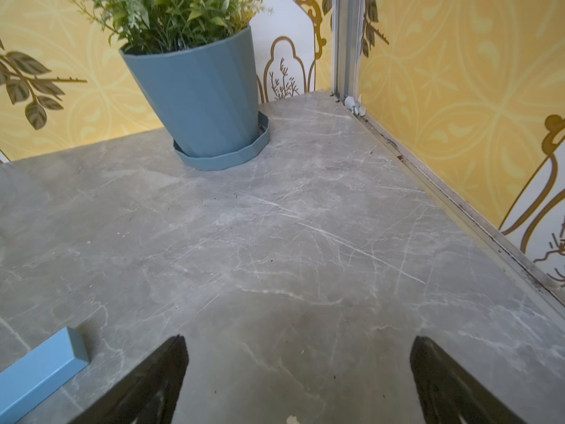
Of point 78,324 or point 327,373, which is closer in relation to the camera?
point 327,373

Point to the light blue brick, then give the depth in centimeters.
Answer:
(24,382), 16.3 centimeters

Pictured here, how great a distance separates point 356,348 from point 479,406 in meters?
0.109

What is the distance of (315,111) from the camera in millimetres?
400

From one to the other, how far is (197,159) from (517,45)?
351 millimetres

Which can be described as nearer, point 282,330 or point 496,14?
point 282,330

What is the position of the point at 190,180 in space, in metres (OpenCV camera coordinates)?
(-0.118, -0.038, 0.316)

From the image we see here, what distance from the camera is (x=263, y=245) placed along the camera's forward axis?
0.230 metres

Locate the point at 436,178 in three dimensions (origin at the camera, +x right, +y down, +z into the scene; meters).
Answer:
(0.187, -0.038, 0.280)

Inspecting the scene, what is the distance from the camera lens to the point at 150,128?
465 millimetres

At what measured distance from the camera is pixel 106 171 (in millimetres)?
355

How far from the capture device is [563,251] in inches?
7.83

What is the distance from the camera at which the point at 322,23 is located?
1.330 ft

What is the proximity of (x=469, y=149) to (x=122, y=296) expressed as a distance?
392mm

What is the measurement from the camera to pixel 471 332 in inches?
6.21

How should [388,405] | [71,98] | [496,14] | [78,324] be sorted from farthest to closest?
[71,98] > [496,14] > [78,324] > [388,405]

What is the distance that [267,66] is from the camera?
16.50 inches

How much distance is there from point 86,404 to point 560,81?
41.7 centimetres
